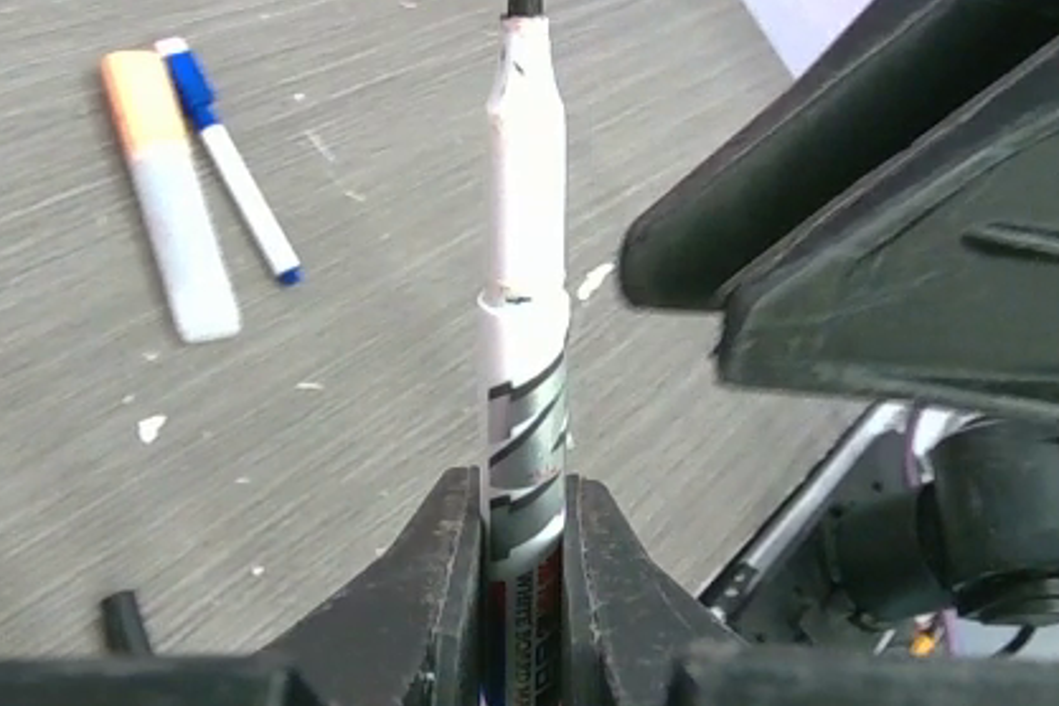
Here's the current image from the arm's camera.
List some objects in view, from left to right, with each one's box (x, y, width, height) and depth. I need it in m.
white and orange tube: [102, 51, 139, 292]; 0.376 m
white and blue marker: [155, 38, 147, 246]; 0.395 m

